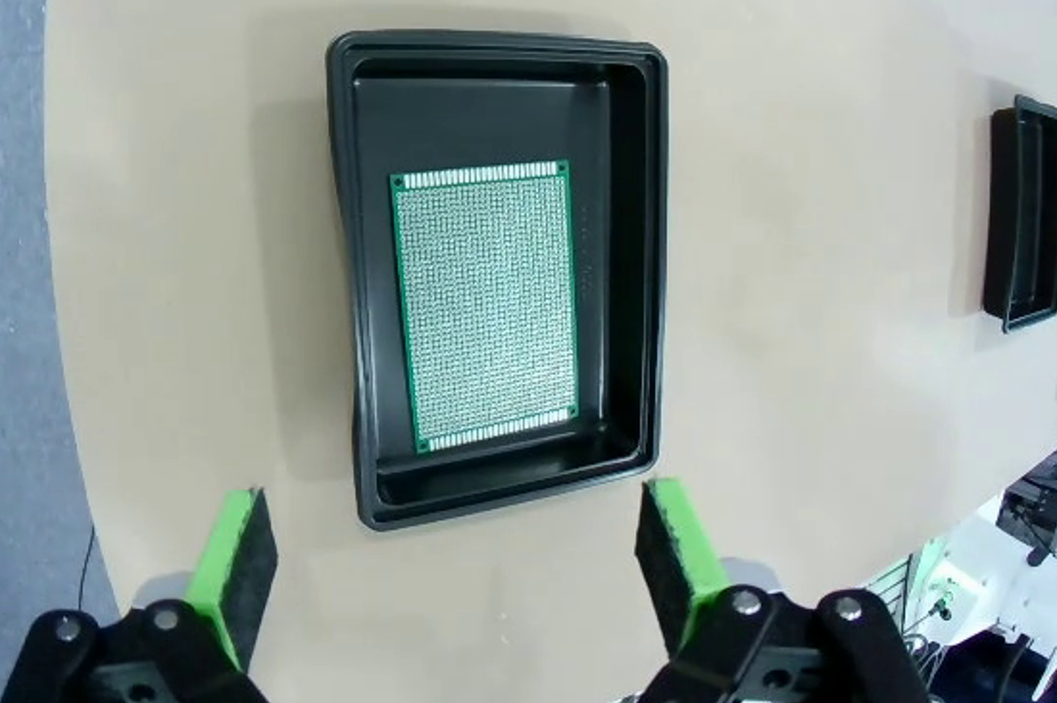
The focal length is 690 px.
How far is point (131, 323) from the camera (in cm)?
24.6
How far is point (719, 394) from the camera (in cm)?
35.5
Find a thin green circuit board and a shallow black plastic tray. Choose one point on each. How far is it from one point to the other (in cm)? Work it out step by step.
Thin green circuit board: at (483, 235), depth ≈ 28.8 cm
Shallow black plastic tray: at (419, 100), depth ≈ 27.0 cm
Offset in the image plane ≈ 5.9 cm
Depth offset = 28.8 − 27.0 = 1.8 cm
Total distance = √(offset in the image plane² + depth offset²) = √(5.9² + 1.8²) = 6.2 cm
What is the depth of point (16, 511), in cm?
101.6
